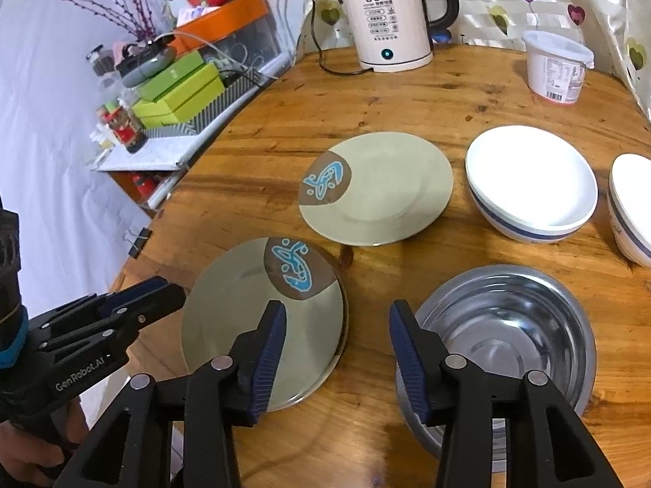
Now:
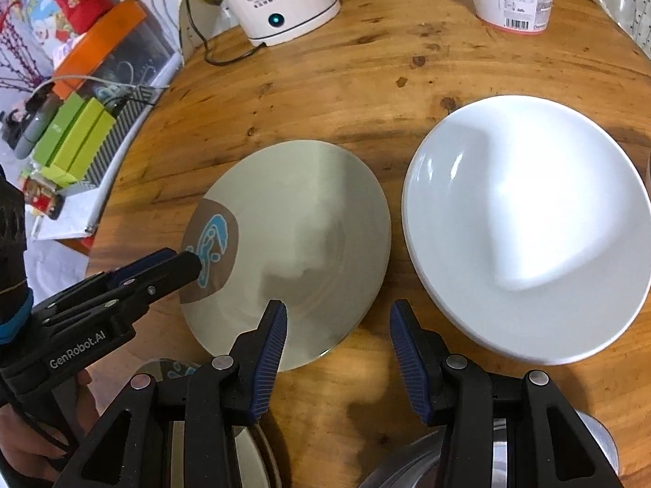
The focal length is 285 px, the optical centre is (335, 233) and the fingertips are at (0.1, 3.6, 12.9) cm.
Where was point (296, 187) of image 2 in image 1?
[397, 158]
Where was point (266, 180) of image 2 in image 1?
[377, 150]
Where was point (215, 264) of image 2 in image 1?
[330, 189]
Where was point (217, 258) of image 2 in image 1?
[332, 186]
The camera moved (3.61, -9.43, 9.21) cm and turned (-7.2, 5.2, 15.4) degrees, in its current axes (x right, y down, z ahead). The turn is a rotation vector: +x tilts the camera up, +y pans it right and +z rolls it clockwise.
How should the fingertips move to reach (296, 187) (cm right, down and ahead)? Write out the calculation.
Match in image 1: (397, 158)
Lens distortion: too large to triangulate
Depth ≈ 18.4 cm
Right of the camera = (x − centre x) × depth ÷ focal length = (296 − 335) × 18.4 ÷ 285 = -2.5 cm
Down from the camera = (y − centre y) × depth ÷ focal length = (187 − 233) × 18.4 ÷ 285 = -3.0 cm
Offset = (right, down, depth) − fingertips = (-2.5, -3.0, 18.4) − (0.1, 3.6, 12.9) = (-2.6, -6.6, 5.5) cm
Would closing now pinch that exact spot? no
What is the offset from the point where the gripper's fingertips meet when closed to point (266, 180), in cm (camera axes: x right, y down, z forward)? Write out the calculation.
Match in image 1: (377, 150)
Lens distortion: small
Corrected for the turn = (377, 150) rotated by (7.2, -5.2, -15.4) degrees = (323, 105)
Parallax in y = 105 − 180 = -75 px
Pixels from centre = 105 − 233 = -128 px
Depth = (focal length × move down − pixels from centre × move ahead) ÷ parallax = (285 × (-9.43) − (-128) × 9.21) ÷ (-75) = (-2687.55 − (-1178.88)) ÷ (-75) = -1508.67 ÷ (-75) = 20.1 cm
Right of the camera = (x − centre x) × depth ÷ focal length = (266 − 335) × 20.1 ÷ 285 = -4.9 cm
Down from the camera = (y − centre y) × depth ÷ focal length = (180 − 233) × 20.1 ÷ 285 = -3.7 cm
Offset = (right, down, depth) − fingertips = (-4.9, -3.7, 20.1) − (0.1, 3.6, 12.9) = (-5.0, -7.3, 7.2) cm
Would closing now pinch that exact spot? no
